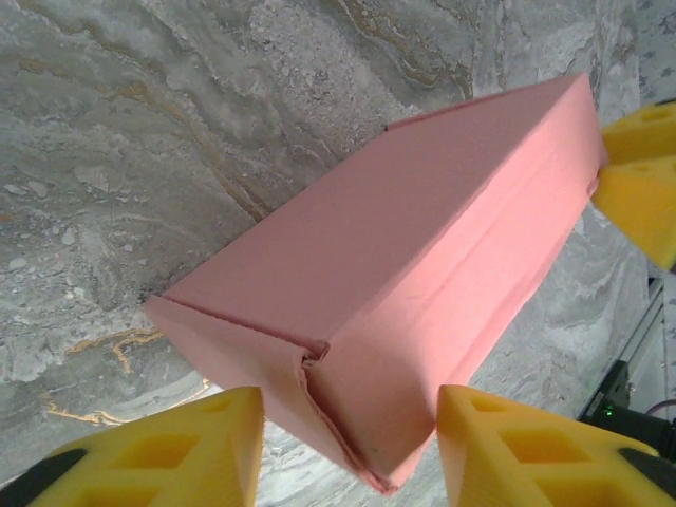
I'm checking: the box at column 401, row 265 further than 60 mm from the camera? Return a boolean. true
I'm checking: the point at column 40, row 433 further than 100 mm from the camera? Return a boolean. true
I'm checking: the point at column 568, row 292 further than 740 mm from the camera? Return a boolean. false
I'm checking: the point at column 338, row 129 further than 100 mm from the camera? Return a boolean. true
